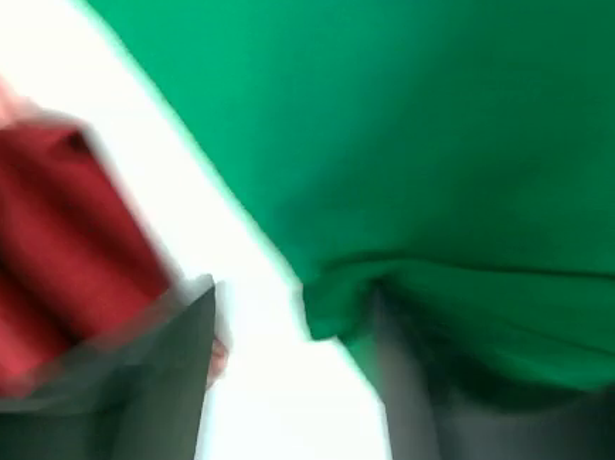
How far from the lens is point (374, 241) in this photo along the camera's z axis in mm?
140

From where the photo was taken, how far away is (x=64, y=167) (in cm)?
20.2

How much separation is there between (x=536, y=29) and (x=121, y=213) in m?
0.167

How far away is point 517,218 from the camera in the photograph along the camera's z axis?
11.4cm

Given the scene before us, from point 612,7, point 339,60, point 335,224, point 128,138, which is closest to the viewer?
point 612,7

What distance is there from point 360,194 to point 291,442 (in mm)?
178

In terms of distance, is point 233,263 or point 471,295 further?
point 233,263

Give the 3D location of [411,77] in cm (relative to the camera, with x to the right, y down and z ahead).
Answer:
(2.1, -3.0, 10.8)

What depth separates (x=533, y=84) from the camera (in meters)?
0.095

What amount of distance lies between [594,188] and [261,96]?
7.8 cm

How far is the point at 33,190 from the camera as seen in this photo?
20.6cm

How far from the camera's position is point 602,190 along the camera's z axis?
0.326ft

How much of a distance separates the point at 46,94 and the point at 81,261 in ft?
0.212

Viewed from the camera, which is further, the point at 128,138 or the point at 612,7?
the point at 128,138

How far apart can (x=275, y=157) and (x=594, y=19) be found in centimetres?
8.3

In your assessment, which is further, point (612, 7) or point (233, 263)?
point (233, 263)

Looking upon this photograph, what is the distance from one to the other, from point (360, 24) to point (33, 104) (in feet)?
0.516

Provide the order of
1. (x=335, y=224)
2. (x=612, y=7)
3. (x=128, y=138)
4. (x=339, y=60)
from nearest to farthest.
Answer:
1. (x=612, y=7)
2. (x=339, y=60)
3. (x=335, y=224)
4. (x=128, y=138)

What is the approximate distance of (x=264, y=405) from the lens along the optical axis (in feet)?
0.871

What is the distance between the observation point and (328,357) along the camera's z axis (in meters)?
0.197

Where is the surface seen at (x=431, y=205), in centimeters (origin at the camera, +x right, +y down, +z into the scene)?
(2.8, -0.5, 12.4)

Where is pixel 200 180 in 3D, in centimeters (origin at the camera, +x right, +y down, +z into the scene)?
(-3.4, -1.6, 17.9)

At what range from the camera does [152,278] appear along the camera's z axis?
221mm
